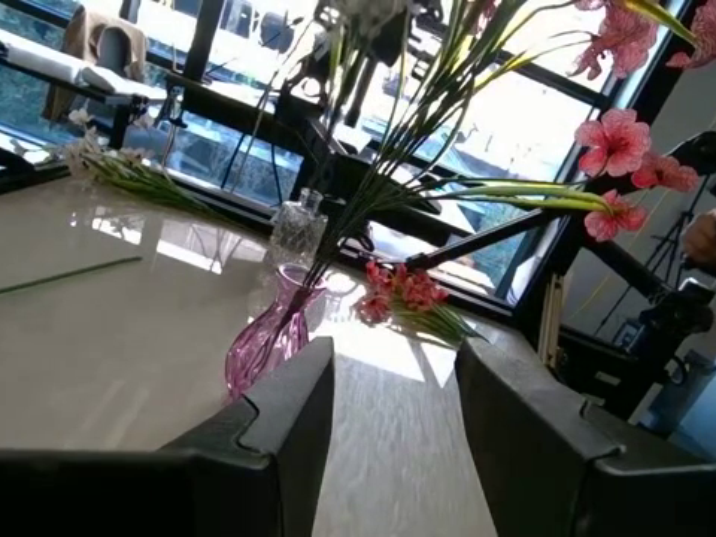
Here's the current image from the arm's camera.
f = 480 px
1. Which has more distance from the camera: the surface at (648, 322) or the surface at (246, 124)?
surface at (246, 124)
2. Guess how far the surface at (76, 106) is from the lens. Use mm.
2106
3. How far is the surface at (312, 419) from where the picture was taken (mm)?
81
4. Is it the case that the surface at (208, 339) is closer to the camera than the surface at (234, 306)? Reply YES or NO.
YES
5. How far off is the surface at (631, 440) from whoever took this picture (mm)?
62
